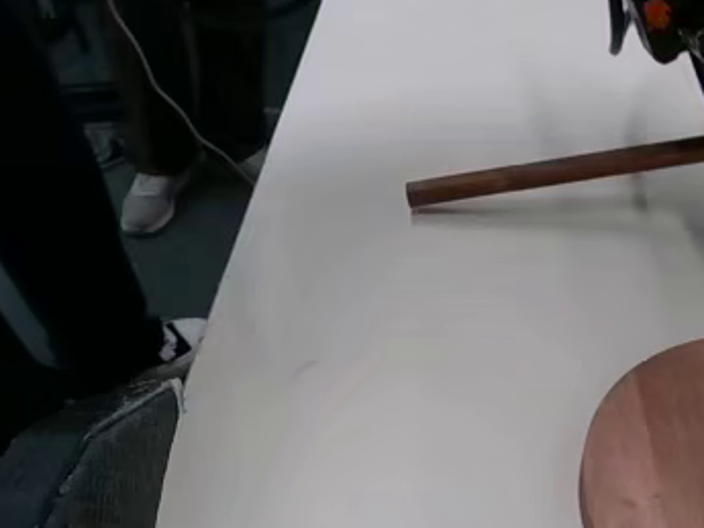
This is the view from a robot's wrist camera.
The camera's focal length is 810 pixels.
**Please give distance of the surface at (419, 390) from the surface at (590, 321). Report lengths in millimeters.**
About 75mm apart.

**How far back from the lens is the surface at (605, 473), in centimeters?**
The depth is 24.5cm.

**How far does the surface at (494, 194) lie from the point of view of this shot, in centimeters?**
Maybe 38.2cm.

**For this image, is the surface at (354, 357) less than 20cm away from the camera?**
no

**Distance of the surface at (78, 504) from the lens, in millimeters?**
Estimated at 70mm.

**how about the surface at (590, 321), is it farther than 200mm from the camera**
yes

